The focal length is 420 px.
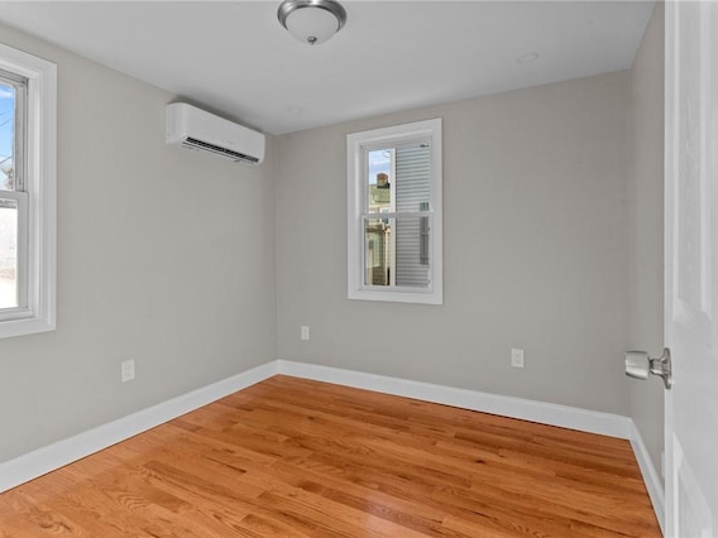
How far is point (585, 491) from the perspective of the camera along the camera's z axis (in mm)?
2093

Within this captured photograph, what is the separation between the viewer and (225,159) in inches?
133

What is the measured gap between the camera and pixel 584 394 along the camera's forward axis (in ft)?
9.29

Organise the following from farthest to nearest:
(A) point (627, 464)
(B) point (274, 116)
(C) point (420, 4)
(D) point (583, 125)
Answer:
(B) point (274, 116) → (D) point (583, 125) → (A) point (627, 464) → (C) point (420, 4)

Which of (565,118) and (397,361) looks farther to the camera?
(397,361)

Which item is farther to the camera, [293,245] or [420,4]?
[293,245]

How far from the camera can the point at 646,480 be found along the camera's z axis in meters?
2.16

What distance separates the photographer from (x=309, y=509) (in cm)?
191

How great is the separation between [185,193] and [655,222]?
289cm

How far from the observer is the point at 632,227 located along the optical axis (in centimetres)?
258

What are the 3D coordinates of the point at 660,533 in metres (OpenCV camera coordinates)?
(1.24, 1.09, 1.78)

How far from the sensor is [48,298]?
221 cm

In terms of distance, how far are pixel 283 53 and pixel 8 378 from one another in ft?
7.53

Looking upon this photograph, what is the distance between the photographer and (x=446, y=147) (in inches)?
127

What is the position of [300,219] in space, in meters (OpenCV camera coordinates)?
(-0.56, -0.47, 3.90)

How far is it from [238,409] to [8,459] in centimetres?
137

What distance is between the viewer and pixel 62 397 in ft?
7.52

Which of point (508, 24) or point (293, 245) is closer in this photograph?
point (508, 24)

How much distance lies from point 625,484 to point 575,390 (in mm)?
753

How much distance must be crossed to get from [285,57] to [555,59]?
1621mm

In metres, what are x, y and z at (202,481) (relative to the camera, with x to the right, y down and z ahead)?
(-0.80, 1.09, 2.11)

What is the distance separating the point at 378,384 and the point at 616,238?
2.05 m

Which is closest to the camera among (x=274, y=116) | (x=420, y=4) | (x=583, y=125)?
(x=420, y=4)
